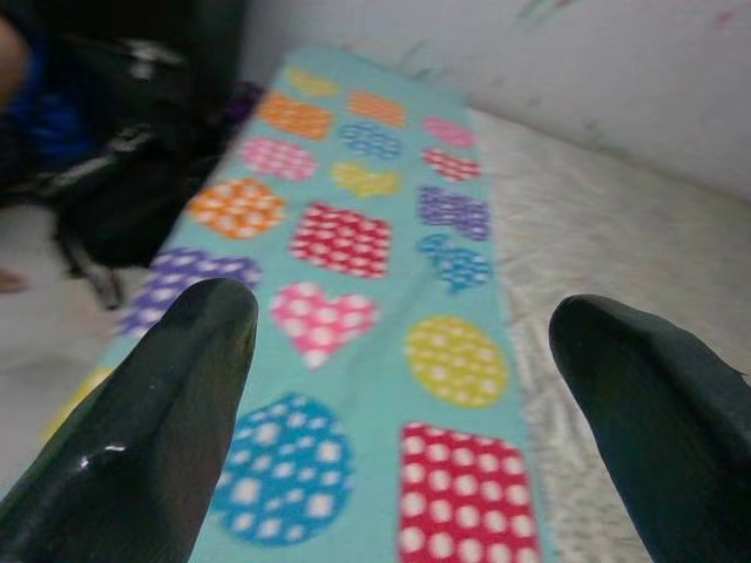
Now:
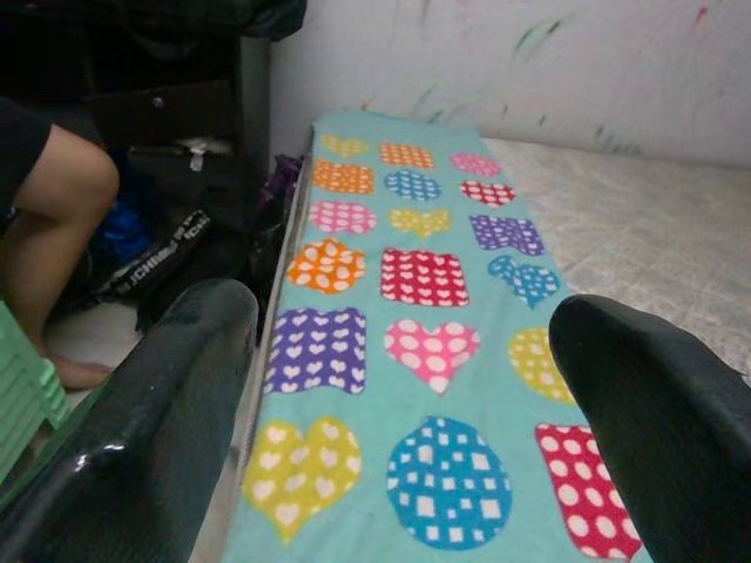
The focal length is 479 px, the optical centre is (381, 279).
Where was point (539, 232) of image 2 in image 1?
[490, 217]
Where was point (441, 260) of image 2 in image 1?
[371, 226]
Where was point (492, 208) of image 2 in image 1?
[448, 182]
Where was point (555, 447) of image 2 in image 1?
[419, 449]
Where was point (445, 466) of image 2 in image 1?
[285, 450]
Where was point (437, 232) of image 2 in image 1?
[377, 195]
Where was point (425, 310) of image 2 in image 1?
[331, 275]
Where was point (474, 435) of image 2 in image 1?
[332, 422]
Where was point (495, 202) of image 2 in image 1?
[455, 176]
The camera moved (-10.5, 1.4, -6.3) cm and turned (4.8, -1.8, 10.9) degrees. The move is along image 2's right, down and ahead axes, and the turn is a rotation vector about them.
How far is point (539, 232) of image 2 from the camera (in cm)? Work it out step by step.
Same point in image 1: (490, 217)
Lens distortion: small
With the camera's turn undone = (490, 217) rotated by (-4.8, 1.8, -10.9) degrees = (495, 236)
Disparity in x = 495 − 539 = -44 px
Pixels from centre = 495 − 381 = 114 px
Depth = (focal length × move right − pixels from centre × move ahead) ÷ disparity = (479 × (-10.5) − 114 × (-6.3)) ÷ (-44) = (-5029.5 − (-718.2)) ÷ (-44) = -4311.3 ÷ (-44) = 98.0 cm
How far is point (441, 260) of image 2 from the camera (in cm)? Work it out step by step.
Same point in image 1: (371, 226)
Lens distortion: small
With the camera's turn undone = (371, 226) rotated by (-4.8, 1.8, -10.9) degrees = (380, 268)
Disparity in x = 380 − 441 = -61 px
Pixels from centre = 380 − 381 = -1 px
Depth = (focal length × move right − pixels from centre × move ahead) ÷ disparity = (479 × (-10.5) − (-1) × (-6.3)) ÷ (-61) = (-5029.5 − 6.3) ÷ (-61) = -5035.8 ÷ (-61) = 82.6 cm
